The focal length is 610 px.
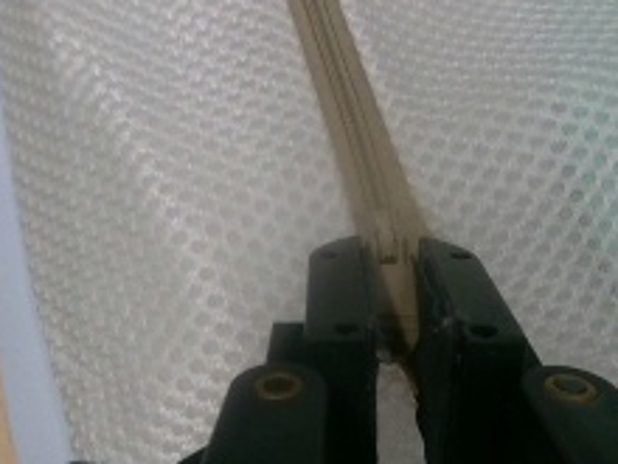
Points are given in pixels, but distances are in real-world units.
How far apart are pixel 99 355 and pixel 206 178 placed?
46 millimetres

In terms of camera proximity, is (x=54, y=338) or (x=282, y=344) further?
(x=54, y=338)

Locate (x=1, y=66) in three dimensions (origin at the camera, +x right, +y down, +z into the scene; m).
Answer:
(-0.076, -0.041, 0.156)

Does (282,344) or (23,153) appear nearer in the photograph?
(282,344)

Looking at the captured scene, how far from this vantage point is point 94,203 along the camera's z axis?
14.2cm

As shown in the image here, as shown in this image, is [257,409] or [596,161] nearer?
[257,409]

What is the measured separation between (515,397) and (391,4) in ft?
0.380

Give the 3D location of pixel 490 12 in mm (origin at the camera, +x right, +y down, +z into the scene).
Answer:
(46, -56, 157)

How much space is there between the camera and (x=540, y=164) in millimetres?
136

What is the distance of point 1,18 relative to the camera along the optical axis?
15.9 centimetres

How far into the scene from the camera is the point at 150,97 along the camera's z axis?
0.486ft

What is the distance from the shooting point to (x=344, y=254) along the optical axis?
3.91 inches

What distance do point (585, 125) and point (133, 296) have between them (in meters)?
0.108

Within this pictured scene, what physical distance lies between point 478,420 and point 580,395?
0.042 ft

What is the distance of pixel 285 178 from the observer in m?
0.129

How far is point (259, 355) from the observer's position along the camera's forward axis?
0.108 metres

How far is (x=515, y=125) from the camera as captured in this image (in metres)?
0.140

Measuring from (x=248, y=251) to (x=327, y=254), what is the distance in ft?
0.079

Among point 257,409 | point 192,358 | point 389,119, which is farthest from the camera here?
point 389,119

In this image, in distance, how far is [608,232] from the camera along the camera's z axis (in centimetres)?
12.5

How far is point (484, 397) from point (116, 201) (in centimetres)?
9.8

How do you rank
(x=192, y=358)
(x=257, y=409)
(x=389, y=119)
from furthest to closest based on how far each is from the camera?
1. (x=389, y=119)
2. (x=192, y=358)
3. (x=257, y=409)

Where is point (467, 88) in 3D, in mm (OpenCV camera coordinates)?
(38, -34, 146)
